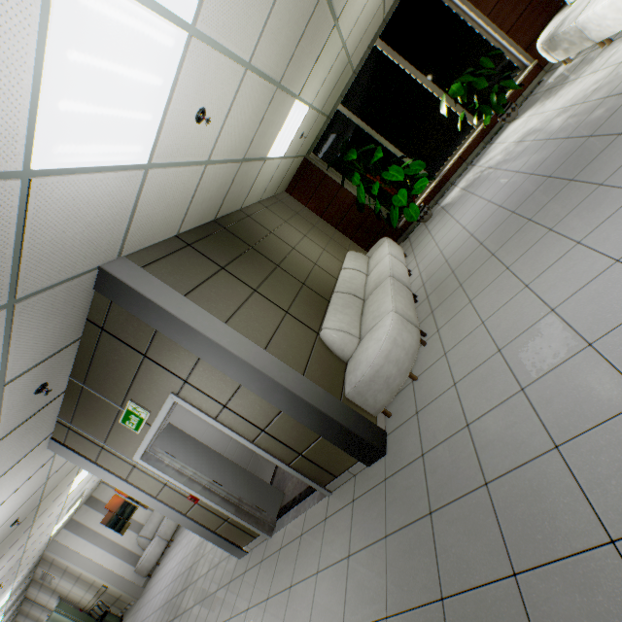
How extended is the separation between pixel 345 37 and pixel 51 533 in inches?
548

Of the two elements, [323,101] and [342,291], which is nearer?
[342,291]

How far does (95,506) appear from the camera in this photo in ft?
36.0

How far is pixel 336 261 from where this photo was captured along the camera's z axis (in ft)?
21.6

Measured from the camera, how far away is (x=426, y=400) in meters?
3.13

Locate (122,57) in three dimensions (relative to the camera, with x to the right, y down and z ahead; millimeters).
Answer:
(-1065, -1434, 1762)

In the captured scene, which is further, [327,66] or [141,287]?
[327,66]

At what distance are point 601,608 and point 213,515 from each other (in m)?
4.43

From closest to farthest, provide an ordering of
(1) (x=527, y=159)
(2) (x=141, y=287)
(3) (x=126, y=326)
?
(2) (x=141, y=287)
(3) (x=126, y=326)
(1) (x=527, y=159)

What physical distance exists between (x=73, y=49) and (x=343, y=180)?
6395 millimetres

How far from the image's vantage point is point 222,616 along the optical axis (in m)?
4.16

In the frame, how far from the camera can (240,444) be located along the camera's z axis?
5945mm

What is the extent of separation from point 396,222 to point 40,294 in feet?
20.5

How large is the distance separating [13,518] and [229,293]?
17.9 feet

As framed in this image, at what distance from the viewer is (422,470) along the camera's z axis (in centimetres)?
260

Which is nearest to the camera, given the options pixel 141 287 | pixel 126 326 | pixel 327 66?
pixel 141 287

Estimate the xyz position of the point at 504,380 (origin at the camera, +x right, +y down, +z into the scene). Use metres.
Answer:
(1.51, 0.54, 2.42)

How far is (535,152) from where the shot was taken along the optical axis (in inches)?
174

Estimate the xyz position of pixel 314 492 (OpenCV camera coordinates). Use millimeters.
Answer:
(44, 2345, 4023)

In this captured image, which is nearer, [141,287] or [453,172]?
[141,287]

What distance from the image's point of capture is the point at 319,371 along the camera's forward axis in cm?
356

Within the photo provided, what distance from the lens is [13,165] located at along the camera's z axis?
1.59m

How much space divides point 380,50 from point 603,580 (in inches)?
341
